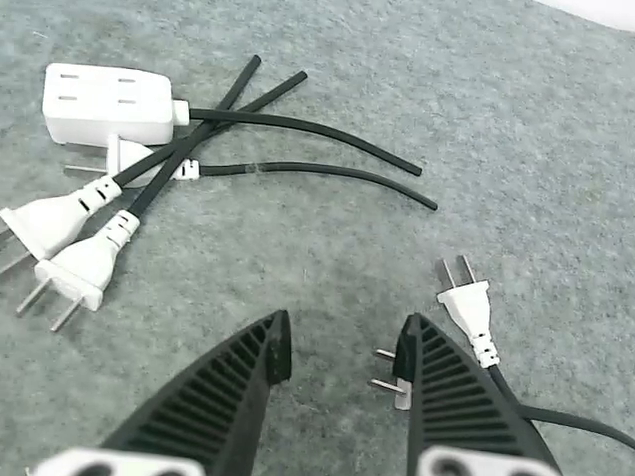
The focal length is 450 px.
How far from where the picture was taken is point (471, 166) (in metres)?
0.280

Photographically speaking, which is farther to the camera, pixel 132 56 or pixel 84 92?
pixel 132 56

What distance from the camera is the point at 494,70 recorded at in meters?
0.344

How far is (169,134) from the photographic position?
0.683 feet

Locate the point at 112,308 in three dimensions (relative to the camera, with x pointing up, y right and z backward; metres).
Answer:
(-0.027, -0.077, -0.173)

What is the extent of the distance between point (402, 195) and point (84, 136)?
15.7cm

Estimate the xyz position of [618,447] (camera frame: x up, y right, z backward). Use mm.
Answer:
(-101, 144, -212)

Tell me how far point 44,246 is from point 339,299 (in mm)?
117

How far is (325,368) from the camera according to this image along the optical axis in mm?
187

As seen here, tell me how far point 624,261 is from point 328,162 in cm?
20.0

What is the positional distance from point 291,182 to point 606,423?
0.195 meters

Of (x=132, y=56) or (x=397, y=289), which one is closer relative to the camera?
(x=397, y=289)

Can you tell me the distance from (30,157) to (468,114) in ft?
0.837

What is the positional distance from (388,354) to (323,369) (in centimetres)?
3.0

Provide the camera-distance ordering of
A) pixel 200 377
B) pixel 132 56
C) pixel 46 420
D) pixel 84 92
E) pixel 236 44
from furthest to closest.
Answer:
pixel 236 44 → pixel 132 56 → pixel 84 92 → pixel 46 420 → pixel 200 377

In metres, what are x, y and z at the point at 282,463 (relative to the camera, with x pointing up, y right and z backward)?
(-0.082, -0.013, -0.165)

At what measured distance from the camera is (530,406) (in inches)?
8.18

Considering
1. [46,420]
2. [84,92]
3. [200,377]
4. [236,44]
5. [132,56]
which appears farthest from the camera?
[236,44]

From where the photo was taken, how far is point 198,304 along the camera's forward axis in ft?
0.602

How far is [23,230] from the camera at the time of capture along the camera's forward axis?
0.164 meters

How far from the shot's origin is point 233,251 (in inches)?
7.86

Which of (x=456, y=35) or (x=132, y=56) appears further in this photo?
(x=456, y=35)

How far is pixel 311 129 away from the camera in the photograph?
248mm
